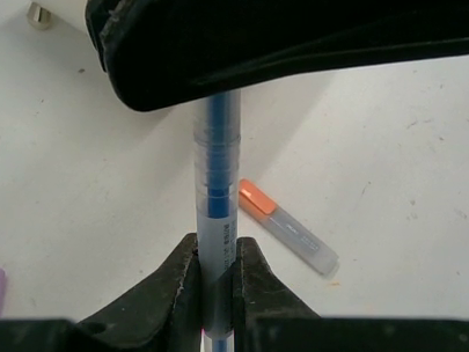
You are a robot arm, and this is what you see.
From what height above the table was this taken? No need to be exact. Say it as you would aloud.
thirty-eight centimetres
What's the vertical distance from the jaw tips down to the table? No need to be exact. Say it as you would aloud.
twenty-four centimetres
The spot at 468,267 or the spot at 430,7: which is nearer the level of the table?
the spot at 468,267
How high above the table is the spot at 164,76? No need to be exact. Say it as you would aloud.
thirty-three centimetres
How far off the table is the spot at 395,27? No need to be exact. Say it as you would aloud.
thirty-three centimetres
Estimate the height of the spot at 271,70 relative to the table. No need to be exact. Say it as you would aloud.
thirty-three centimetres
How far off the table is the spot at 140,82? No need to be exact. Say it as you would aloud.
thirty-three centimetres
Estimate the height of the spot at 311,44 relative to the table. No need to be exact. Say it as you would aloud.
thirty-three centimetres
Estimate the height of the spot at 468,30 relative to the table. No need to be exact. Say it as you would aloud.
thirty-three centimetres
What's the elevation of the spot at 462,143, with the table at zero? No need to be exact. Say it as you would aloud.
zero centimetres
